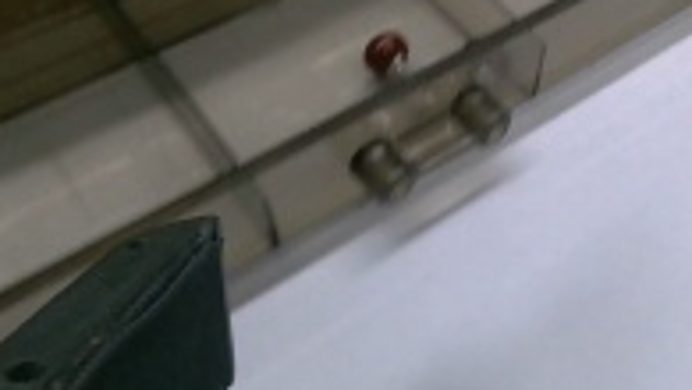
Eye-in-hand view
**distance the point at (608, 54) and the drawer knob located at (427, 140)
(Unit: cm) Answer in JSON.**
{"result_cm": 6.7}

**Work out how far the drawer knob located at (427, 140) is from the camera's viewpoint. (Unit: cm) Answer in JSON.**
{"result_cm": 16.0}

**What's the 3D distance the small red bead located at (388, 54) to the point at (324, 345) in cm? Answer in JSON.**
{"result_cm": 7.2}

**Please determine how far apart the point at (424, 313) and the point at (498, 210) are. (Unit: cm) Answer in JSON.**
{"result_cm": 3.0}

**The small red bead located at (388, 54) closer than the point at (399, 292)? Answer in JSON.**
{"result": false}

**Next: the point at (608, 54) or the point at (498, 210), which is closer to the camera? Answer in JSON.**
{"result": "point at (498, 210)"}

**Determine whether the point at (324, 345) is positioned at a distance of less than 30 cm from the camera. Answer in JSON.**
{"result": true}

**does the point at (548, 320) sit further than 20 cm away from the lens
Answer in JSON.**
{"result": false}

